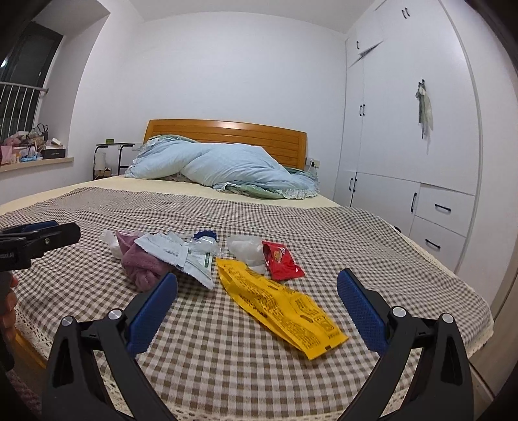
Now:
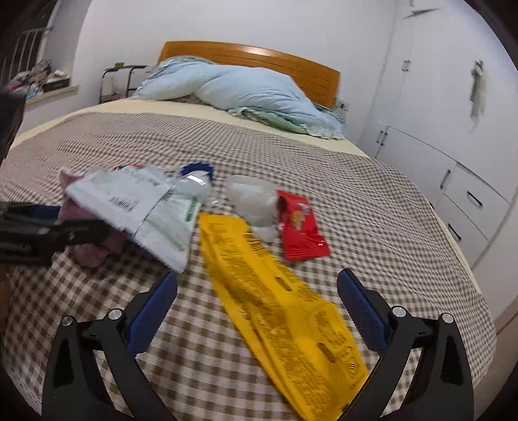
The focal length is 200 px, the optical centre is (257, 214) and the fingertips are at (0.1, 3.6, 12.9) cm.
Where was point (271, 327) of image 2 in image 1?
[269, 309]
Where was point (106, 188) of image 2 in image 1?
[156, 243]
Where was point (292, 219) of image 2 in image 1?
[274, 256]
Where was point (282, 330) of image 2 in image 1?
[276, 309]
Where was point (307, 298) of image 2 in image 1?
[288, 292]
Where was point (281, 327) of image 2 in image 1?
[275, 308]
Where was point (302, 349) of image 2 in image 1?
[290, 317]
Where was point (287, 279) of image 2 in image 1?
[275, 285]
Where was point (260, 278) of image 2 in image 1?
[259, 286]
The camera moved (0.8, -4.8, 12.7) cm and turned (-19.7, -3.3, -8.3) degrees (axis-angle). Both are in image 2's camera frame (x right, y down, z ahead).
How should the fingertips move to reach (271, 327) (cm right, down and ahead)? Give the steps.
Match in image 1: (269, 309)
Lens distortion: large, but it mostly cancels out here
Corrected for the turn = (269, 309) rotated by (19.7, 3.3, 8.3) degrees = (271, 236)
Disparity in y = 236 − 327 = -91 px
Pixels from centre = 236 − 214 = 22 px
Depth = (focal length × move down − pixels from centre × move ahead) / disparity = (200 × (-4.8) − 22 × 12.7) / (-91) = (-960 − 279.4) / (-91) = -1239.4 / (-91) = 13.6 cm
Right of the camera ≈ 1.0 cm
Down from the camera ≈ 8.7 cm
Offset = (right, down, depth) − fingertips = (1.0, 8.7, 13.6) − (0.1, 3.6, 12.9) = (0.9, 5.1, 0.7) cm
Would closing now pinch that exact spot? no
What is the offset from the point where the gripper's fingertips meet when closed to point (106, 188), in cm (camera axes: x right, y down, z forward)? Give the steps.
Match in image 1: (156, 243)
Lens distortion: too large to triangulate
Depth by eye ≈ 14.1 cm
Right of the camera ≈ -13.6 cm
Down from the camera ≈ -2.4 cm
Offset = (right, down, depth) − fingertips = (-13.6, -2.4, 14.1) − (0.1, 3.6, 12.9) = (-13.7, -6.0, 1.2) cm
Would closing now pinch that exact spot? no
